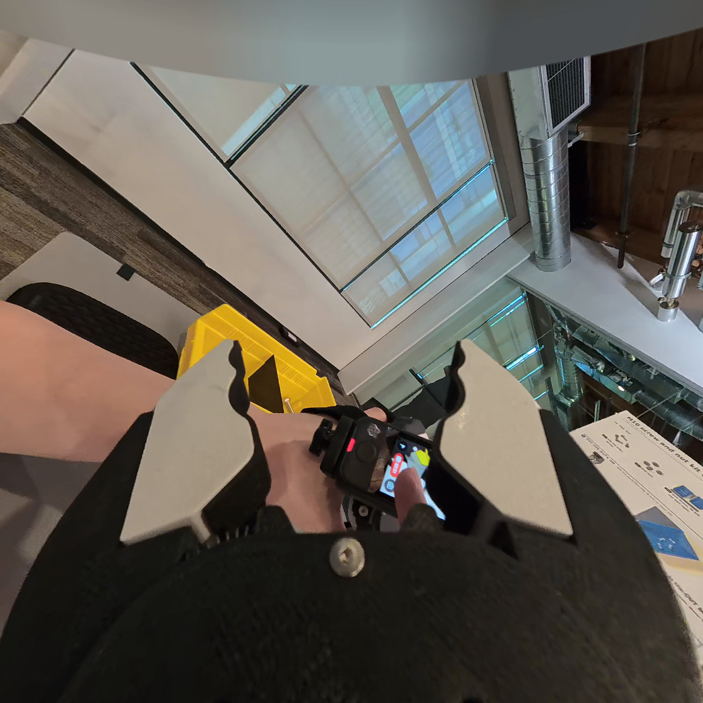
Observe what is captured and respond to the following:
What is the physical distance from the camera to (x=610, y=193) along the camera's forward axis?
2904 mm

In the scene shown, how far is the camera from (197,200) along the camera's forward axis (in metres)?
2.334

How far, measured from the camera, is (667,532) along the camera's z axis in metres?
0.417

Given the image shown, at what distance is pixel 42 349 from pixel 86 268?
0.354 m

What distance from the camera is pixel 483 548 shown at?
52 millimetres

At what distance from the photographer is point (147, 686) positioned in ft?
0.124

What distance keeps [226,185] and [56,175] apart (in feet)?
3.294

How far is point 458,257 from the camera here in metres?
3.538

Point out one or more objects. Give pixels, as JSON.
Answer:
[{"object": "yellow bin", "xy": [244, 342]}]

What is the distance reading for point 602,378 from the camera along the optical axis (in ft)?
12.685

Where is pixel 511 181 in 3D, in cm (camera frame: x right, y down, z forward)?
(170.4, -180.9, 313.8)

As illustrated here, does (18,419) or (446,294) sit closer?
(18,419)

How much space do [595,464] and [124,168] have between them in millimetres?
2957

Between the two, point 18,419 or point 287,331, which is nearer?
point 18,419

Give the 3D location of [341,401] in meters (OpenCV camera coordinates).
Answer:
(-0.120, 0.577, 3.382)

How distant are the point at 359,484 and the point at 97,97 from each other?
284.8 cm

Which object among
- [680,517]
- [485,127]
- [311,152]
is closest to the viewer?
[680,517]

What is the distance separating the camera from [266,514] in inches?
2.37
